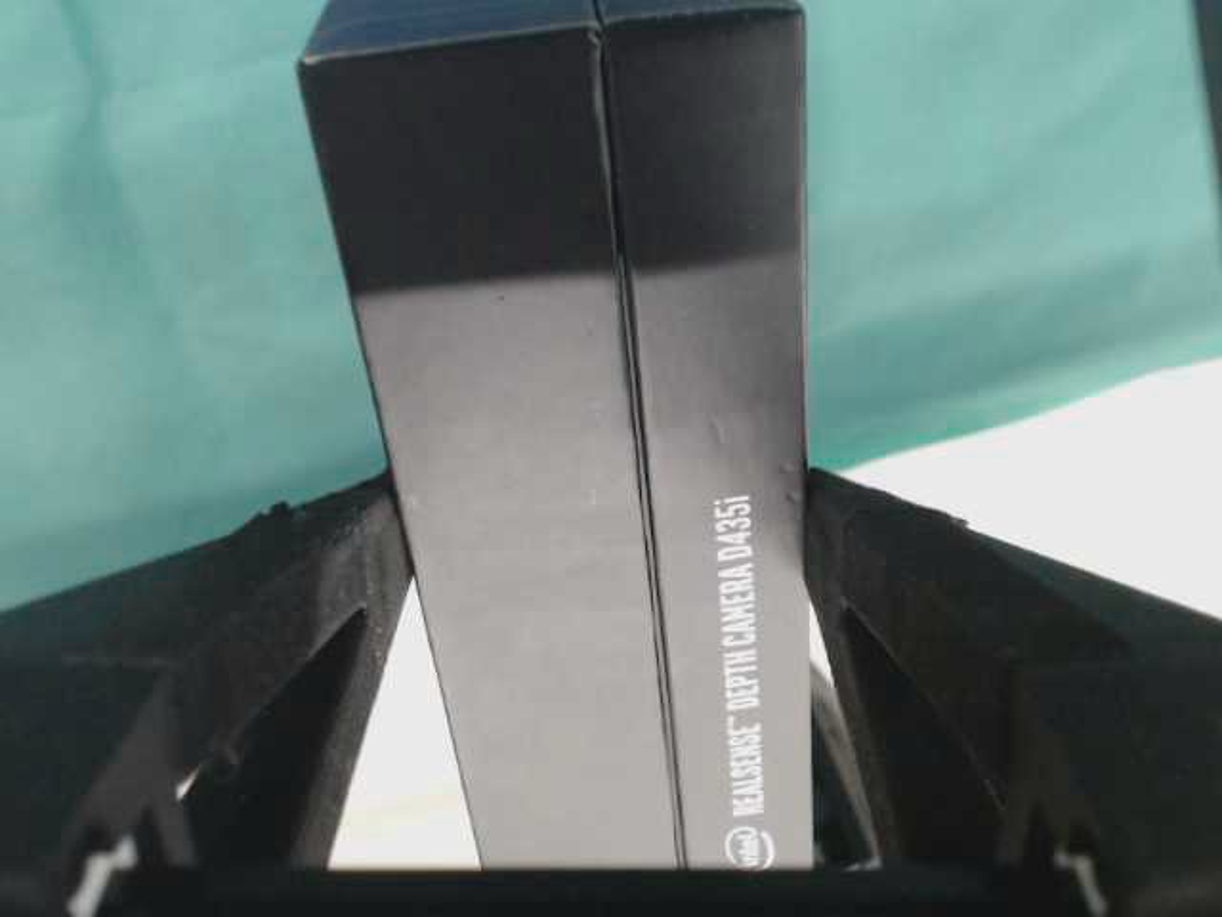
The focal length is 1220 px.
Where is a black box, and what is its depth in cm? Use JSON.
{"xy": [566, 191], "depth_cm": 12.9}
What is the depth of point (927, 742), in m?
0.130
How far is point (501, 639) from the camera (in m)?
0.161
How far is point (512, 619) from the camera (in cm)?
16.0
